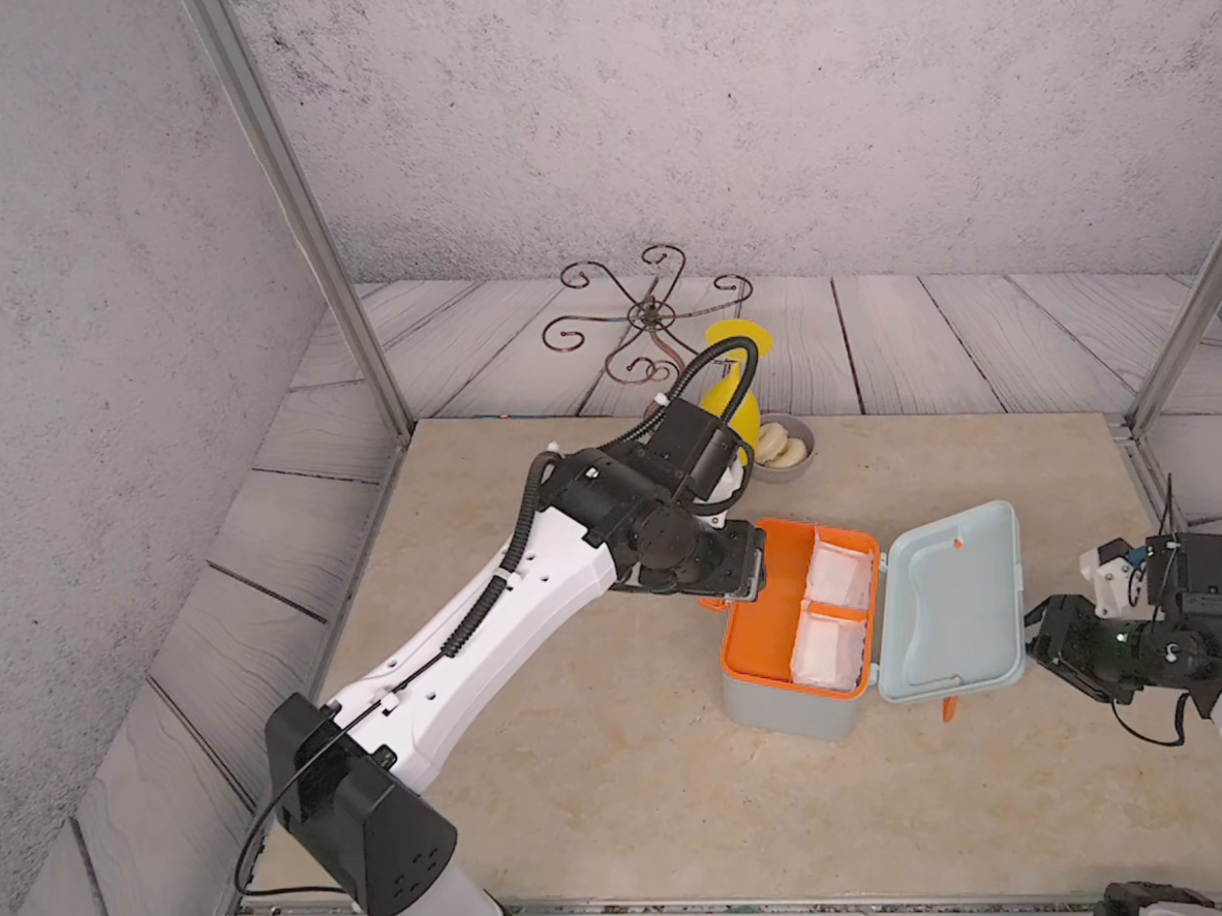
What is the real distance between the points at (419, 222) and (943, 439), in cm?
81.0
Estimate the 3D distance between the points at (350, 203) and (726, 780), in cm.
84.3
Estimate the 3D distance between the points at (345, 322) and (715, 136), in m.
0.574
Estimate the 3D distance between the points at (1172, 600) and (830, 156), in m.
0.631
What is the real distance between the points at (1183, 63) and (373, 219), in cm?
98.2
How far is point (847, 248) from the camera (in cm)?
104.9
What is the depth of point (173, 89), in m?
0.771
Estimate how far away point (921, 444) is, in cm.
121.0
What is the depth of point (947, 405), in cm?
126.4
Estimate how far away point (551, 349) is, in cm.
86.0
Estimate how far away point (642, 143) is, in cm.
93.9
